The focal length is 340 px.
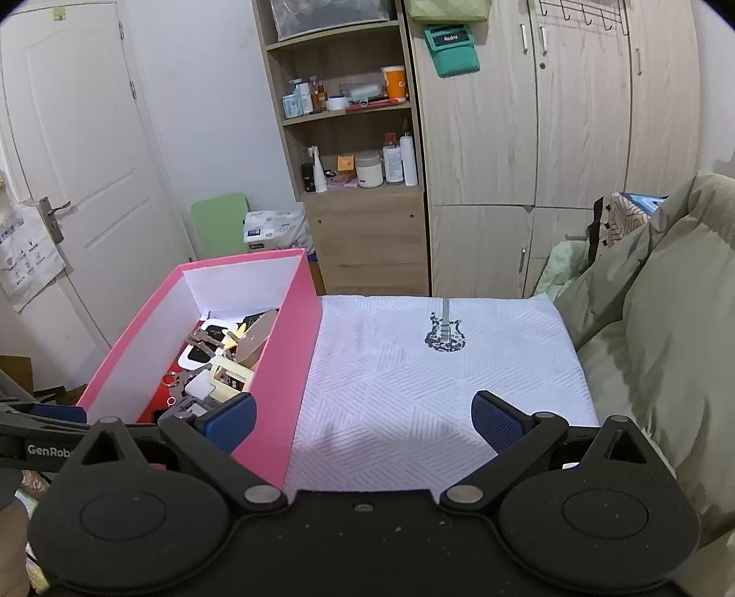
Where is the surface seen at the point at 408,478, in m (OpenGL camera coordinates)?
(0.043, -0.148, -0.294)

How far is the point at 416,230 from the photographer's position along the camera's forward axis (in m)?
1.257

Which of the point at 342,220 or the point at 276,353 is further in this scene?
the point at 342,220

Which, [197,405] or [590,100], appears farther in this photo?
[590,100]

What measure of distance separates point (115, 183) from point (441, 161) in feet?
4.757

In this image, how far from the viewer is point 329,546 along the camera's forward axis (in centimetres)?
4.5

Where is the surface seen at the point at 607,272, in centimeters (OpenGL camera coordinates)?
(39.3, 7.7, -44.4)

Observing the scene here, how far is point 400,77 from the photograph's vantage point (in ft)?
3.205

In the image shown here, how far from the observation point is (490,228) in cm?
116.5

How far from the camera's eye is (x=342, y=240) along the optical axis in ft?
4.407

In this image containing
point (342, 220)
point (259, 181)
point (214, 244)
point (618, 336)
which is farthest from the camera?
point (214, 244)

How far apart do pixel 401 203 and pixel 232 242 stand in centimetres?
103.0

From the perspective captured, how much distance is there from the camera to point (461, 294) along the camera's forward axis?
1.387 metres

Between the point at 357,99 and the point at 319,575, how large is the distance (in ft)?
4.354

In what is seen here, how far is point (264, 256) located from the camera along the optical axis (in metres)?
0.443

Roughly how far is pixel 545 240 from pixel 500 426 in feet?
4.175

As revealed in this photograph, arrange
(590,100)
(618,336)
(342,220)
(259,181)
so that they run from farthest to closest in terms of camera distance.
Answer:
(259,181), (342,220), (590,100), (618,336)

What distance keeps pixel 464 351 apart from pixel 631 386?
0.217 m

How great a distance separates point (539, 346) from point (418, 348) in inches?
6.17

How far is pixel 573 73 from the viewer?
0.725m

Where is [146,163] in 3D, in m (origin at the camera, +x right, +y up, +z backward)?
(-1.132, 0.820, -1.390)

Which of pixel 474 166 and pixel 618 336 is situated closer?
pixel 618 336

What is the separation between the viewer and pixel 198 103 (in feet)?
4.242
